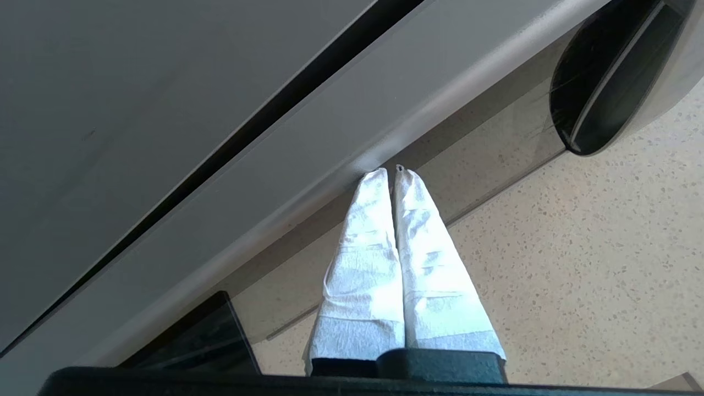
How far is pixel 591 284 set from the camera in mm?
318

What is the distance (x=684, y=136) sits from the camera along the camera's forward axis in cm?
30.9

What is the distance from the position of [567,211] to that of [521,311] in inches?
4.11

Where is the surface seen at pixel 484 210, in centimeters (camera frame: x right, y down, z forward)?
(13.3, 1.0, 36.1)

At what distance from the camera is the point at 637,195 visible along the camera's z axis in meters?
0.315

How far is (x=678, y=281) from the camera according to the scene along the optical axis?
297mm

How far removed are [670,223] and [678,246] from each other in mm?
20

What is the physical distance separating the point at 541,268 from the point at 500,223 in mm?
55

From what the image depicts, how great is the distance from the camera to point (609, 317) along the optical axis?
1.018 ft

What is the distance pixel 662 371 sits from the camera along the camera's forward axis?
293mm

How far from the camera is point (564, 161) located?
34.1cm

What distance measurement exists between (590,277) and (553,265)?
0.031 m

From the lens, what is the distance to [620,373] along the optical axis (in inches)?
11.89

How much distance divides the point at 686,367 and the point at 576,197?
0.159 metres

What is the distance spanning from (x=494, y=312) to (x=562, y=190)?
134mm

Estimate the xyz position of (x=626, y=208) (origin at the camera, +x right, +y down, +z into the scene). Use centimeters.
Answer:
(24.6, 0.7, 31.7)

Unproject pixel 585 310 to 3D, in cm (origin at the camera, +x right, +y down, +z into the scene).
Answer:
(20.9, 9.9, 31.7)

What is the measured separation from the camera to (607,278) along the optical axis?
1.032 feet
